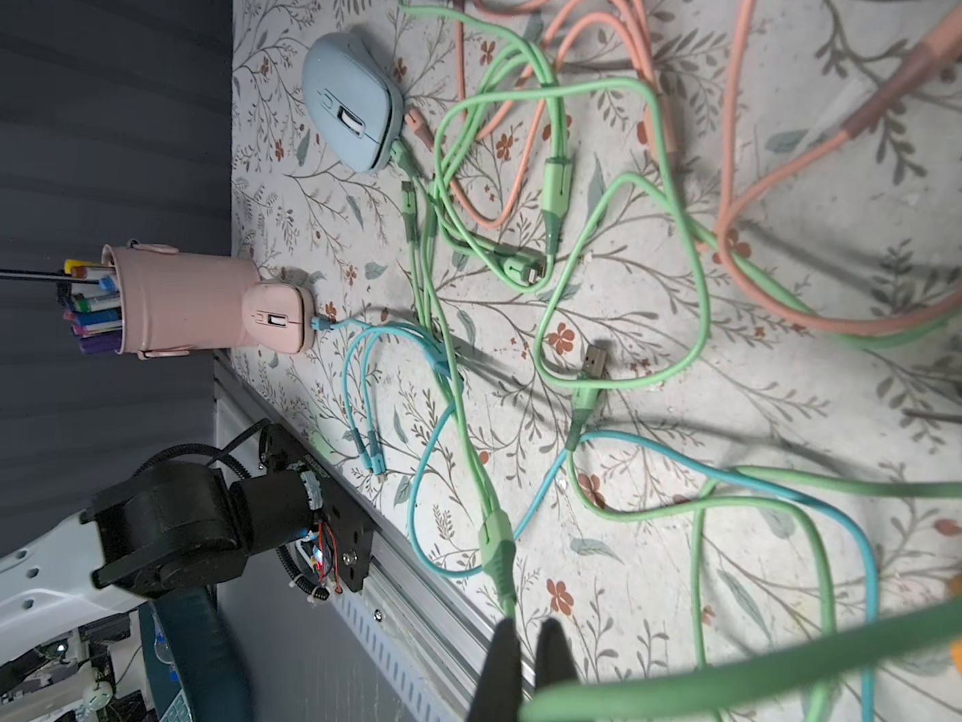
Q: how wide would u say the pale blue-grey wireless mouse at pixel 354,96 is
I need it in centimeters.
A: 9.0 centimeters
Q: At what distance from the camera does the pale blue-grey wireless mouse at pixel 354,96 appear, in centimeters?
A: 30.0 centimeters
